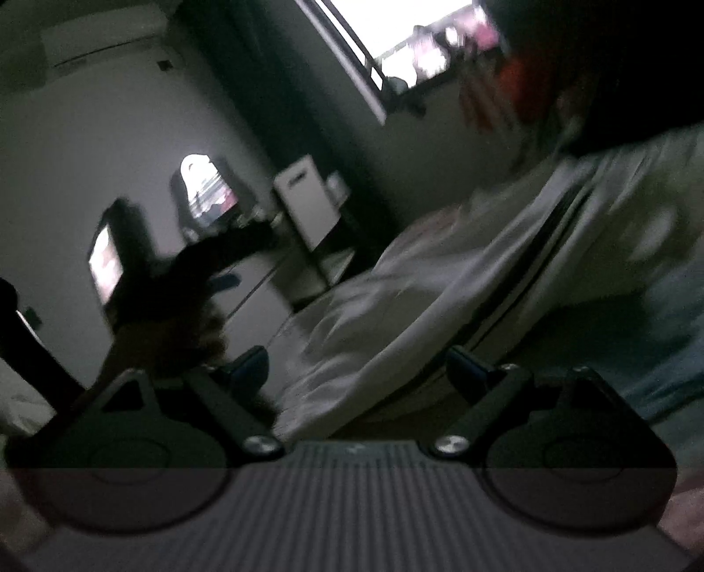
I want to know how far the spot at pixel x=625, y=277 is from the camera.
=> 29.3 cm
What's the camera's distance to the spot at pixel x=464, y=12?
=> 119.8 cm
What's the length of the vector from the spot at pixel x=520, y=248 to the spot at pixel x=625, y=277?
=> 14.5 cm
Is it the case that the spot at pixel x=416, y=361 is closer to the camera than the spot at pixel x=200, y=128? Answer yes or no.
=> yes
